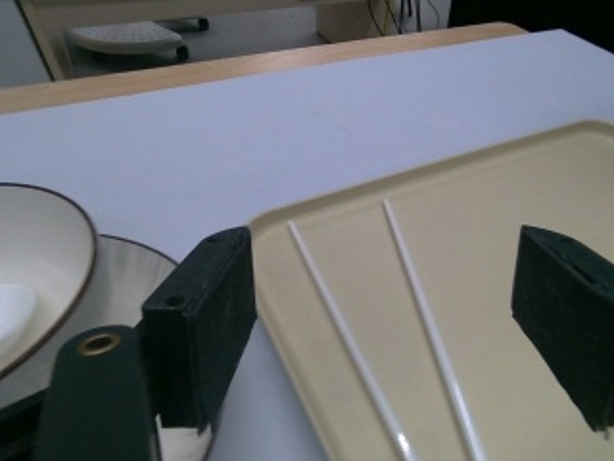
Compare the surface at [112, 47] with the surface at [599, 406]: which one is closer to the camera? surface at [599, 406]
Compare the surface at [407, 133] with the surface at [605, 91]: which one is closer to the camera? surface at [407, 133]
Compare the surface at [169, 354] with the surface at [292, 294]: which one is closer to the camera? surface at [169, 354]
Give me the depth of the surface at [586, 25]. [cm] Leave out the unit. 90.9
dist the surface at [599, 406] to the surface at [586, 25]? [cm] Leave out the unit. 114.8
